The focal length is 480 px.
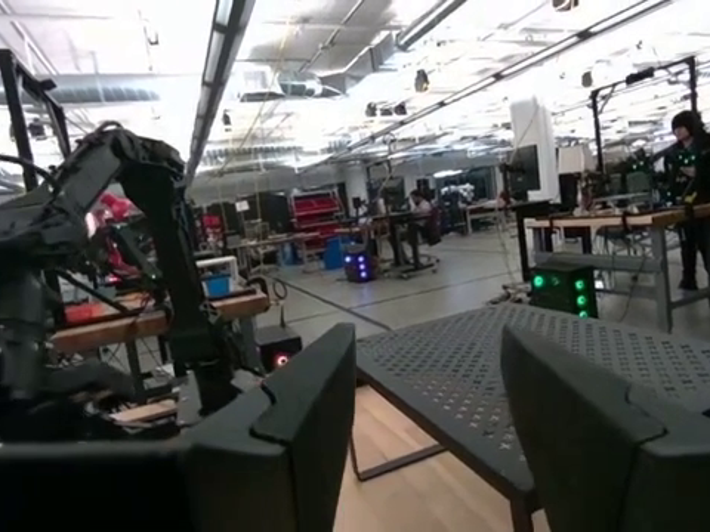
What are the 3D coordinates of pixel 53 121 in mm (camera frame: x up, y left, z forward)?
(699, 1453, 2421)

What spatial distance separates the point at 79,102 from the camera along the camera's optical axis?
479.0cm

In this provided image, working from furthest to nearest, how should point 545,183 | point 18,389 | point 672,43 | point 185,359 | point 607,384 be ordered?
1. point 672,43
2. point 545,183
3. point 185,359
4. point 18,389
5. point 607,384

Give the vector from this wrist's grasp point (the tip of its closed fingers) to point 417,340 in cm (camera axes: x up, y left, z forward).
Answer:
(-5.7, -4.5, 37.3)

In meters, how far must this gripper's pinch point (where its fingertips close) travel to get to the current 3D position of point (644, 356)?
0.309

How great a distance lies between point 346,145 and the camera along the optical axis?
5.531 meters

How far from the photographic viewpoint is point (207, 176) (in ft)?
17.658

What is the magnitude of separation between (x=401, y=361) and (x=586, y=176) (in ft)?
11.308

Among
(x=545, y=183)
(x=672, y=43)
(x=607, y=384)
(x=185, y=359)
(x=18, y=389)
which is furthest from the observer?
(x=672, y=43)

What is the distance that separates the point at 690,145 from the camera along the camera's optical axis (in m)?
3.111

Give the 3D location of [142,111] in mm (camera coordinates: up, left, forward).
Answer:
(1530, 2090, 4889)

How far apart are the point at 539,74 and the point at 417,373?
5476mm

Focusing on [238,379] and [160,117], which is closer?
[238,379]

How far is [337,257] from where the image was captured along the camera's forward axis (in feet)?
18.718

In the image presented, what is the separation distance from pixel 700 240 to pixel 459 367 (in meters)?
3.673

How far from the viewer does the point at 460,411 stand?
313 millimetres

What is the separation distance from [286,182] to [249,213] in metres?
0.566

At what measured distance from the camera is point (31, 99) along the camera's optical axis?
2.120m

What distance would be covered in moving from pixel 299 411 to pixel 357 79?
5655mm

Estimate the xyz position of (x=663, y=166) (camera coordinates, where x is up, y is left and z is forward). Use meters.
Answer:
(0.699, -2.159, 3.192)

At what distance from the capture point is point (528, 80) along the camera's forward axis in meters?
5.085

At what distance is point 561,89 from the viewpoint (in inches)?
196.19

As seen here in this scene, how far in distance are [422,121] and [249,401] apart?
18.540 feet

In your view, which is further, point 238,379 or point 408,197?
point 408,197

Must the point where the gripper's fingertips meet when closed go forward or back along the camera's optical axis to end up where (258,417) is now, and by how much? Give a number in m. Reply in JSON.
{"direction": "back", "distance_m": 0.043}

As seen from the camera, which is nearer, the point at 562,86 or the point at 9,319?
the point at 9,319

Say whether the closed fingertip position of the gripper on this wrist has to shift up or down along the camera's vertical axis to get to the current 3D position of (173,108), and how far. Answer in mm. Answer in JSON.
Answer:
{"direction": "up", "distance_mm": 1594}
